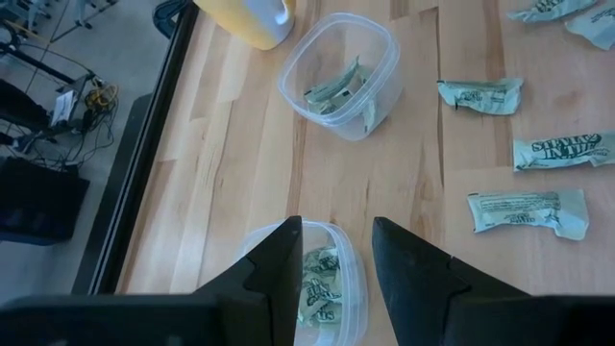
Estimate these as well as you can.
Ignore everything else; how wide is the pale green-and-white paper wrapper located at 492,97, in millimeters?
21

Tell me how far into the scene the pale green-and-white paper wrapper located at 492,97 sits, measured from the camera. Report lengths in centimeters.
21.1

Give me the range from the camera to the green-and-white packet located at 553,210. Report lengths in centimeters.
17.3

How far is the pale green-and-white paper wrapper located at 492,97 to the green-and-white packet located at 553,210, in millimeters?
83

